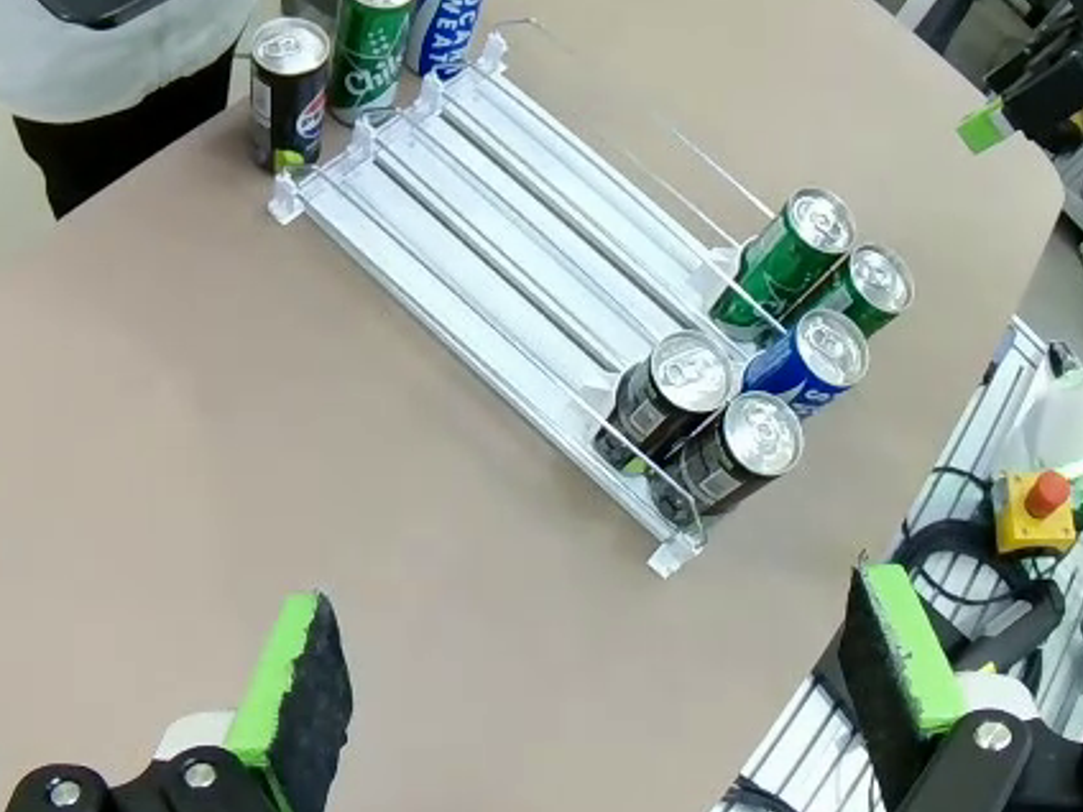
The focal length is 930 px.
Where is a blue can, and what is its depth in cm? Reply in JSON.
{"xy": [816, 361], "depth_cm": 53.0}
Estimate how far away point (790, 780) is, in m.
0.696
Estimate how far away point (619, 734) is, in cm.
54.6
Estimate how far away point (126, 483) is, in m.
0.537
